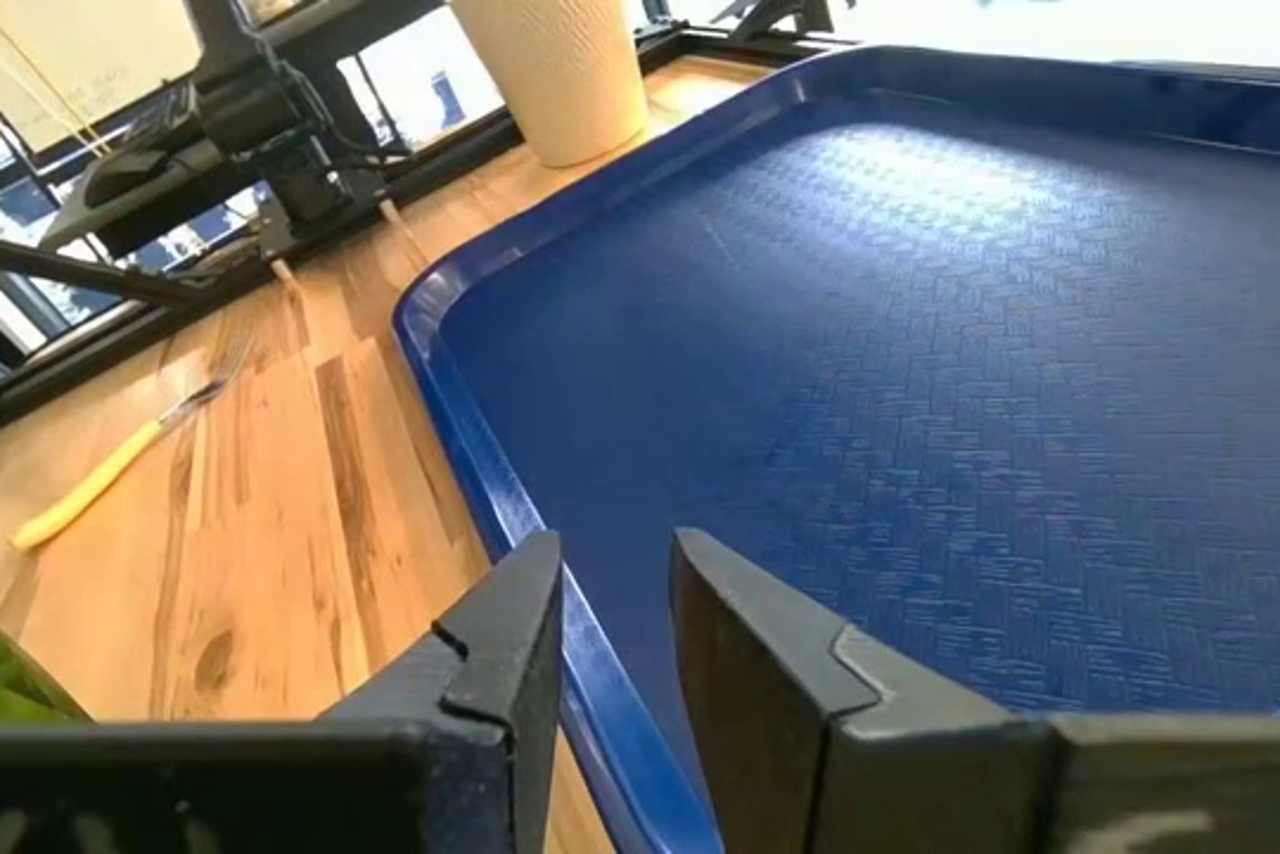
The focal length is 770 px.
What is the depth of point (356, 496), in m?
0.372
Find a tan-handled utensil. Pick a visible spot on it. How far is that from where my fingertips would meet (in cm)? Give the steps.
Where the fingertips would meet: pixel (626, 560), depth ≈ 10.9 cm
Tan-handled utensil: pixel (53, 520), depth ≈ 47.0 cm
Ahead = object depth - fingertip depth = 47.0 - 10.9 = 36.1 cm
Right of the fingertips ≈ -31.9 cm
Down from the fingertips ≈ 3.8 cm
Total distance = sqrt(ahead^2 + right^2 + down^2) = sqrt(36.1^2 + (-31.9)^2 + 3.8^2) = 48.3 cm
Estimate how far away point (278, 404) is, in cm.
48.6
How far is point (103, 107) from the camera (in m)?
2.789
